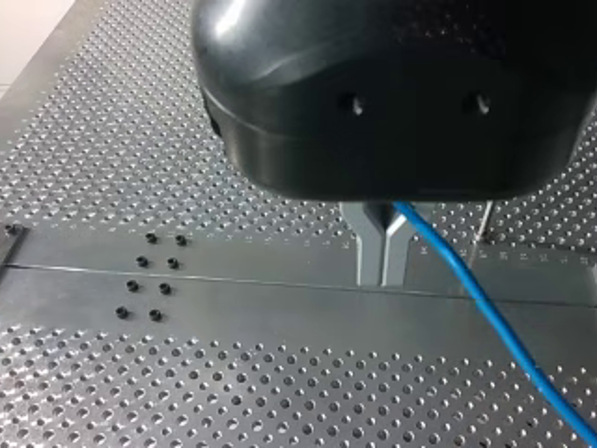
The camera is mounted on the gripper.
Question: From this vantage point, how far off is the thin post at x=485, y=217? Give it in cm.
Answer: 56

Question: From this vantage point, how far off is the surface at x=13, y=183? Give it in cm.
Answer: 65

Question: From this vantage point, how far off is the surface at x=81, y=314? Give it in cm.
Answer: 53

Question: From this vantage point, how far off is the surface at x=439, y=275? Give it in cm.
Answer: 54

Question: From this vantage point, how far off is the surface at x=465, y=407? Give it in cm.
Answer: 46

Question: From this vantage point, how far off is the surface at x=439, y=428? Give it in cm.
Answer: 44

